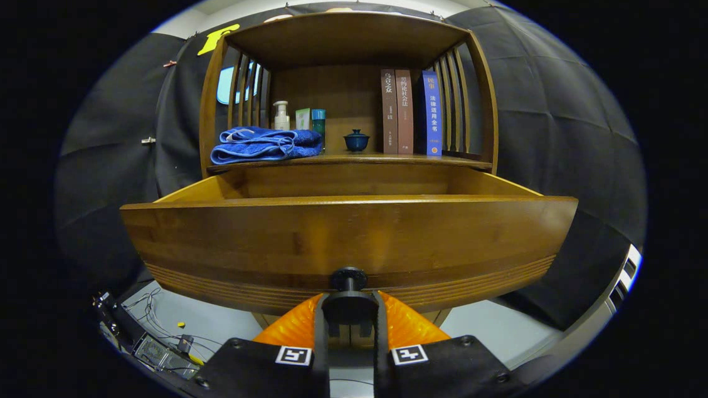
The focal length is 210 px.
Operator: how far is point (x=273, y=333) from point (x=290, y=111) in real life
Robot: approx. 68.3 cm
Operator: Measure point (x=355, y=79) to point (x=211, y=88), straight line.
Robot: approx. 45.5 cm
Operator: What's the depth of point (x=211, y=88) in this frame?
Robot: approx. 26.8 cm
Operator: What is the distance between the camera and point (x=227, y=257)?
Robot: approx. 13.3 cm
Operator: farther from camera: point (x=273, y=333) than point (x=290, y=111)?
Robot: no
